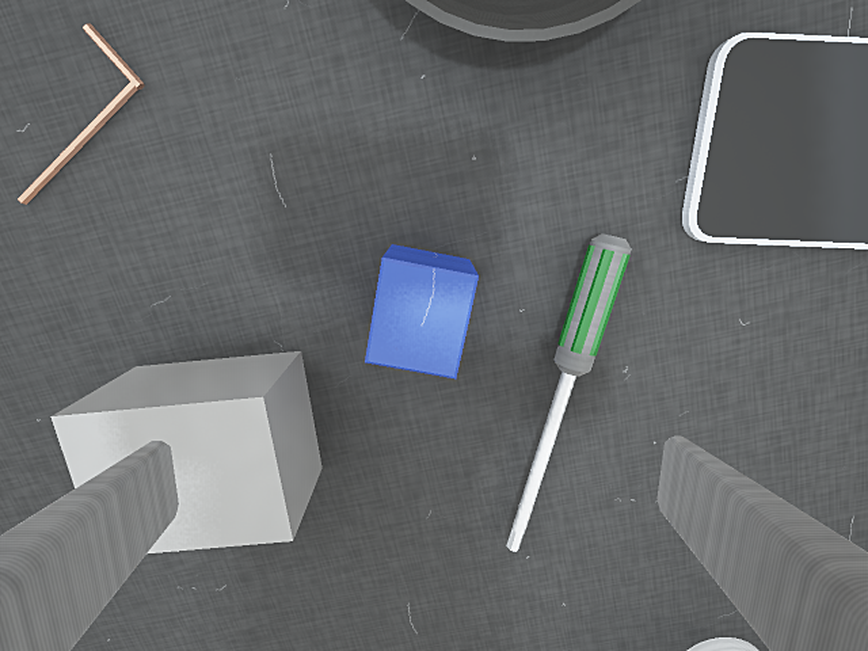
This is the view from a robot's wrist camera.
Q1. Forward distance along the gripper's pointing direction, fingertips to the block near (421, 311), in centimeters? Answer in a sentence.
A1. Along the gripper's pointing direction, the block near (421, 311) lies ahead of the fingertips by 6.3 centimeters.

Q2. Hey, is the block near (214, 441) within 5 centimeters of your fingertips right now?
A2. no

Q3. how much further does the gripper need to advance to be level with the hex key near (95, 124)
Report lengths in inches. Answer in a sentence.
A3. The gripper's remaining advance to be level with the hex key near (95, 124) is 4.0 inches.

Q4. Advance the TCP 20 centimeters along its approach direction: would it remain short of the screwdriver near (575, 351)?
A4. no

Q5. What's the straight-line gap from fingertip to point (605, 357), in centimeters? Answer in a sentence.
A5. From the fingertips, the distance to point (605, 357) comes to 12.7 centimeters.

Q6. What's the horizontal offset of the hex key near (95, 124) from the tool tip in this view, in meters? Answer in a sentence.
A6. The horizontal offset in the image from the tool tip to the hex key near (95, 124) is 0.114 meters left.

